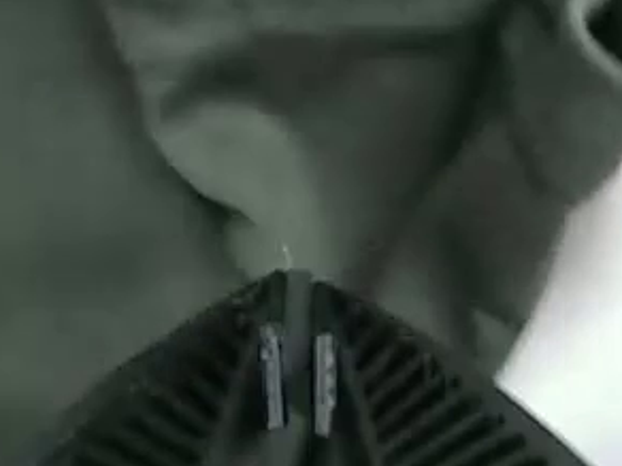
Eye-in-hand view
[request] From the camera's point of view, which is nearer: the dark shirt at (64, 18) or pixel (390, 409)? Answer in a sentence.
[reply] Pretty sure it's pixel (390, 409).
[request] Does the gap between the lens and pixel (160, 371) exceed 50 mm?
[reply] yes
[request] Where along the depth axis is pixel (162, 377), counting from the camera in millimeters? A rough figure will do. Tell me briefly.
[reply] Roughly 109 mm from the viewpoint.
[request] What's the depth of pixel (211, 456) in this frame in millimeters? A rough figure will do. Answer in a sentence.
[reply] The depth is 97 mm.
